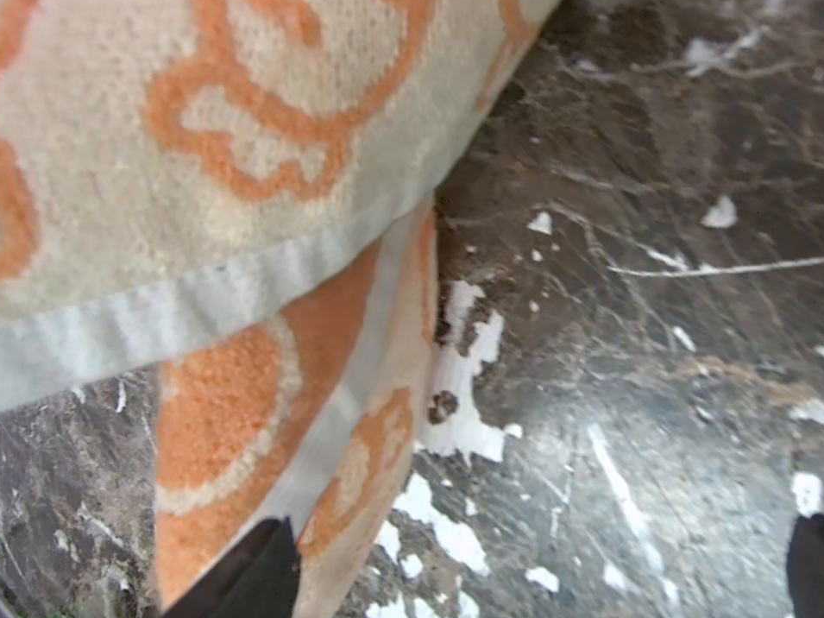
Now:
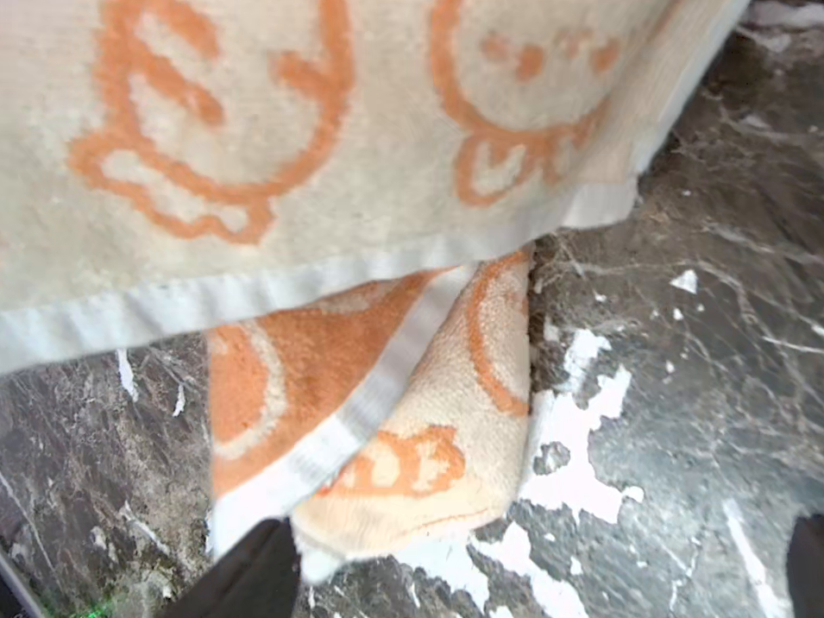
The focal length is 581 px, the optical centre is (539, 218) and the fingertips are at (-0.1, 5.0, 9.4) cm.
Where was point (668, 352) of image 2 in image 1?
[531, 293]
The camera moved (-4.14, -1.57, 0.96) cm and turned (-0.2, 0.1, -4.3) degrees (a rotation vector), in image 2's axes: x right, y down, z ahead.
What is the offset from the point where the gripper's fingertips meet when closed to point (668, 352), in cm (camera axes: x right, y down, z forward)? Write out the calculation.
Match in image 1: (531, 293)
Lens distortion: small
Corrected for the turn = (531, 293) rotated by (0.2, -0.1, 4.3) degrees = (524, 290)
Shift in x = 524 - 668 = -144 px
Pixels from centre = 524 - 539 = -15 px
Depth = (focal length · move right - pixels from centre · move ahead) / shift = (581 · (-4.14) - (-15) · 0.96) / (-144) = (-2405.34 - (-14.4)) / (-144) = -2390.94 / (-144) = 16.6 cm
Right of the camera ≈ 3.7 cm
Down from the camera ≈ 3.6 cm
From the fingertips = (right, down, depth) - fingertips = (3.7, 3.6, 16.6) - (-0.1, 5.0, 9.4) = (3.8, -1.4, 7.2) cm
Would the fingertips close on that exact spot? no
